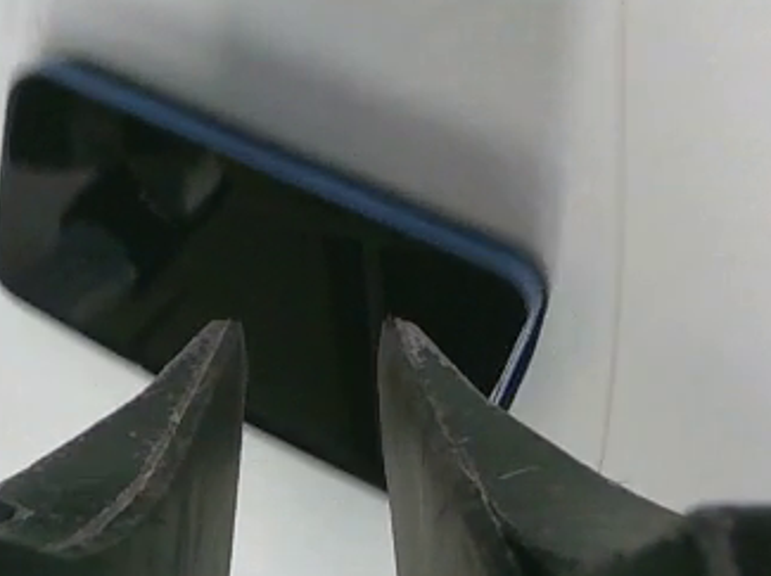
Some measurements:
Q1. lateral delta fingertips to the phone at (150,221)
[a] 41 mm to the left
[b] 41 mm to the right
A1. a

Q2. Looking at this photo, what's the depth of the phone at (150,221)?
[a] 500 mm
[b] 247 mm
A2. b

